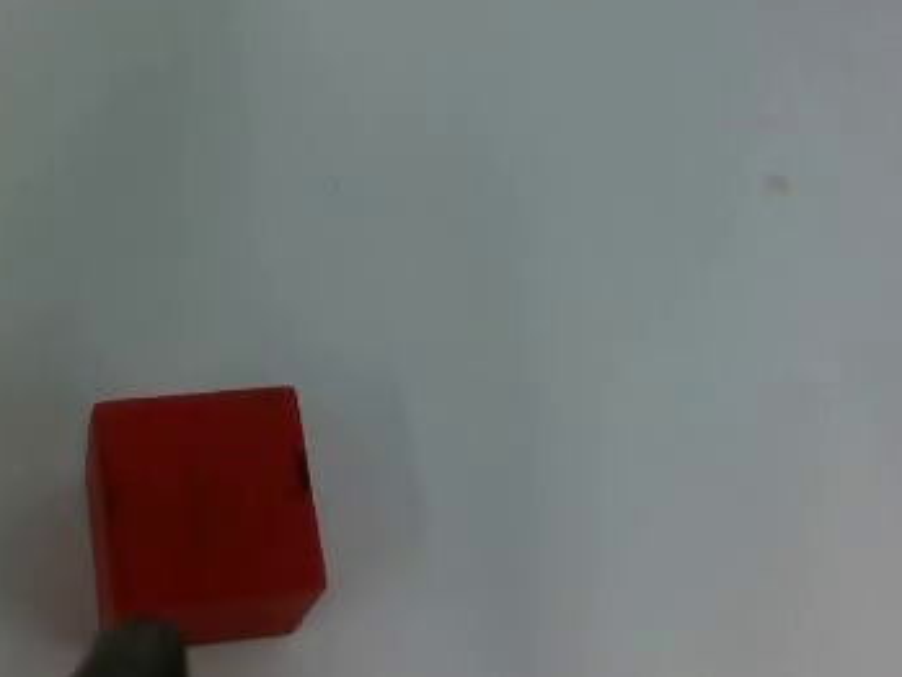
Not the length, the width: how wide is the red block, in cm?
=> 5.1
